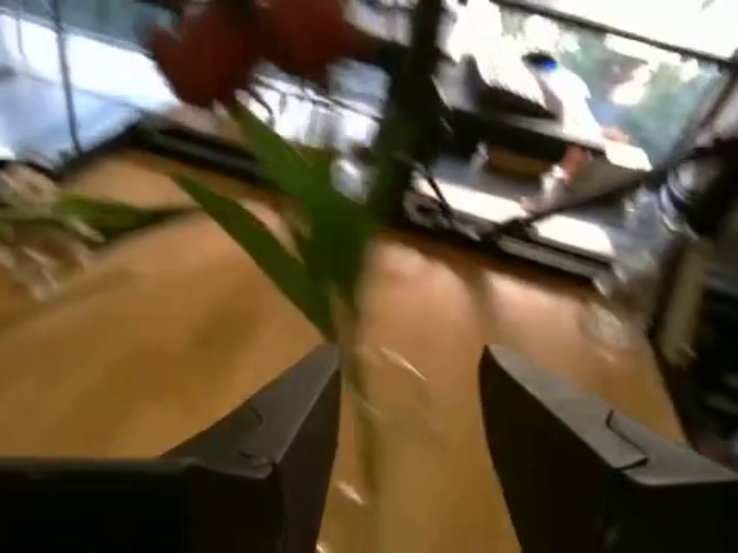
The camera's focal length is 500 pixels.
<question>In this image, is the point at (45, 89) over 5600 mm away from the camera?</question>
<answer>No.</answer>
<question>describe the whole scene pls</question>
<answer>Two dark gripper jaws point over a light wooden table, with a green stem topped by red flowers upright ahead of them and paler flowers lying at the left. Dark bars and some cluttered, hard-to-identify equipment sit along the far side and right edge. Behind that, someone in a white top is near a bright area, and the whole image is blurred.</answer>
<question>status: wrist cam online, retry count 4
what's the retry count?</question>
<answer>The retry count is 4.</answer>
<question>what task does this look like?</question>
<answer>Probably handling or arranging flowers.</answer>
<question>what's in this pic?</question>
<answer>A blurry gripper view of a wooden table with red flowers on a green leafy stem right in front of the dark jaws.</answer>
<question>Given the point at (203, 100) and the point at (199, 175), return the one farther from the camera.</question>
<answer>The point at (199, 175).</answer>
